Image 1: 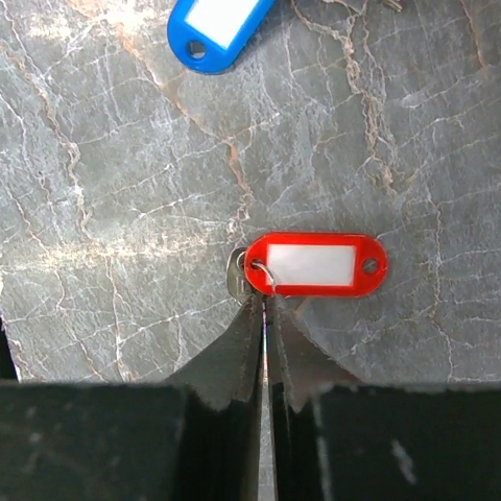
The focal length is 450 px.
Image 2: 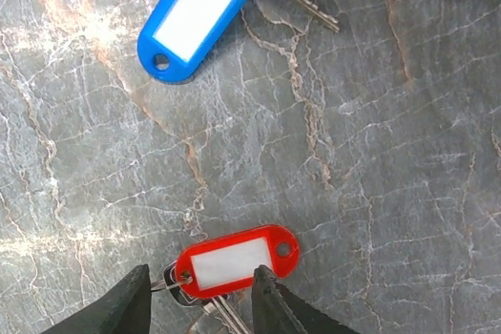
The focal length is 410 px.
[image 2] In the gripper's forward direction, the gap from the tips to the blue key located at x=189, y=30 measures 5.6 cm.
